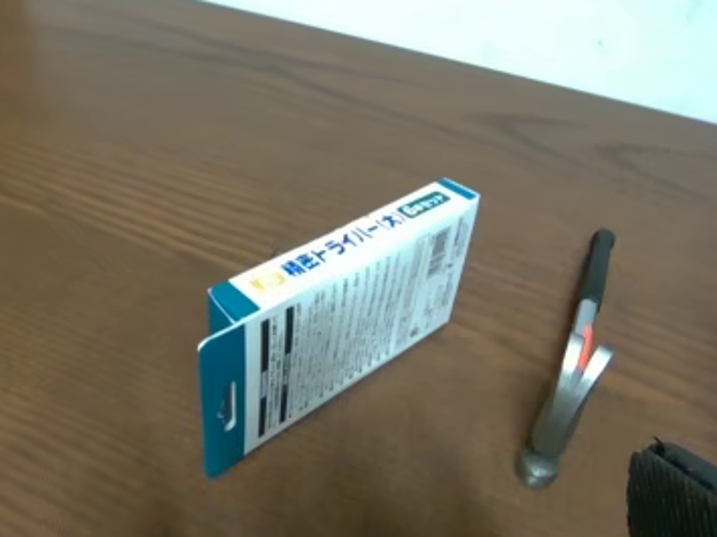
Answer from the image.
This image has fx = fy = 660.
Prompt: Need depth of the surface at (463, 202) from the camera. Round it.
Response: 12in

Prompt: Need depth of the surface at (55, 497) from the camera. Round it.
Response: 10in

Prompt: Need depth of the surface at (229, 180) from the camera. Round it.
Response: 16in

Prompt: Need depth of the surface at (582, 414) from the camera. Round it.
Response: 12in

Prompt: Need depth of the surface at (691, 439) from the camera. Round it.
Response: 12in

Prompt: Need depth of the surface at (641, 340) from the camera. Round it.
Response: 14in

